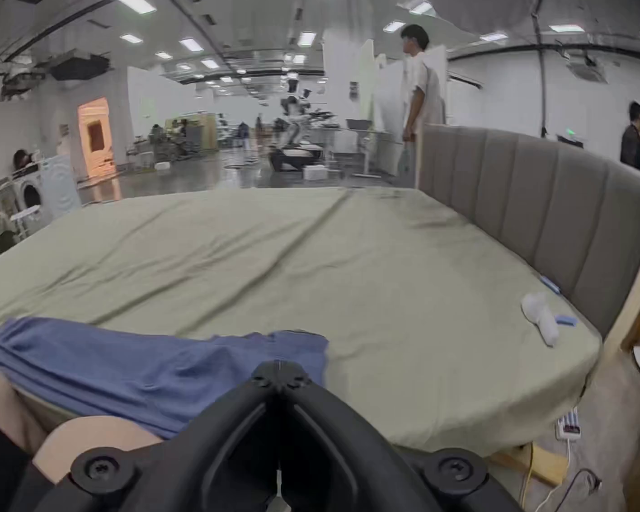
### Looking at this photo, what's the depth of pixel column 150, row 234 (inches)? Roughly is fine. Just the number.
27

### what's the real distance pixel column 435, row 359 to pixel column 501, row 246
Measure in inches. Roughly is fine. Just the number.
23

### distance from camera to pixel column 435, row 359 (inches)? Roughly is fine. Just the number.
14

